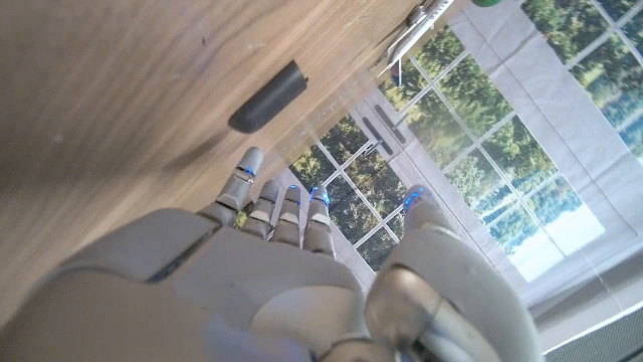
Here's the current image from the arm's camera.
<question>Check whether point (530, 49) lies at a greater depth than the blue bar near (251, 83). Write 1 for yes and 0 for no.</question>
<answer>The camera can't see the blue bar from here.</answer>
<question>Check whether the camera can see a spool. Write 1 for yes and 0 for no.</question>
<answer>0</answer>
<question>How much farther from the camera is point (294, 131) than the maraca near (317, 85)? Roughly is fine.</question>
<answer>The camera can't see the maraca from here.</answer>
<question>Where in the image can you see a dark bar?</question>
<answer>(266, 97)</answer>
